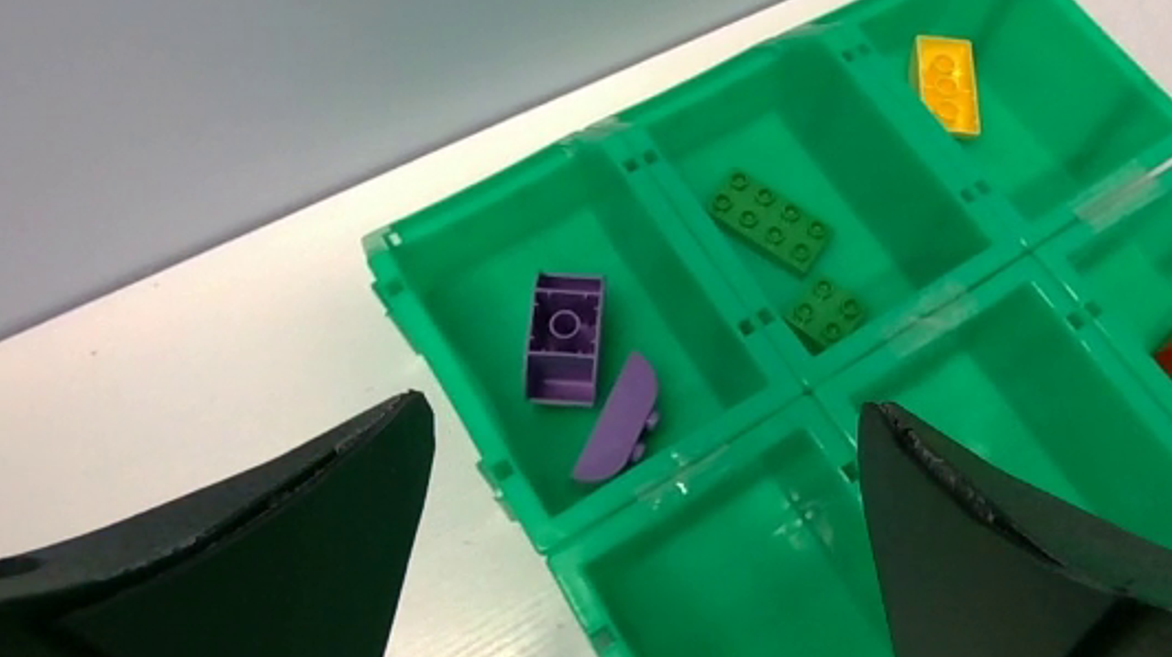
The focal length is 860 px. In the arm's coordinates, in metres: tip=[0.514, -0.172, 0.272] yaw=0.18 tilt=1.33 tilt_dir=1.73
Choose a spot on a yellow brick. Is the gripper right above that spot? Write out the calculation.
Yellow brick: pixel (946, 84)
Going straight down, the gripper lands at: (631, 602)
Offset right in the image ≈ 0.167 m
Offset up in the image ≈ 0.277 m
Image right, in the arm's axes = (cos(yaw), sin(yaw)) = (cos(0.18), sin(0.18)) = (0.984, 0.179)
Image up, in the arm's axes = (-sin(yaw), cos(yaw)) = (-0.179, 0.984)
Move = offset right × image right + offset up × image up = 0.167 × (0.984, 0.179) + 0.277 × (-0.179, 0.984) = (0.115, 0.302) m
New position = tip + move = (0.514, -0.172) + (0.115, 0.302) = (0.629, 0.130) m
Length of the move = √(0.115² + 0.302²) = 0.323 m
Lined up (within 0.02 m)? 0.323 ≥ 0.02, so no
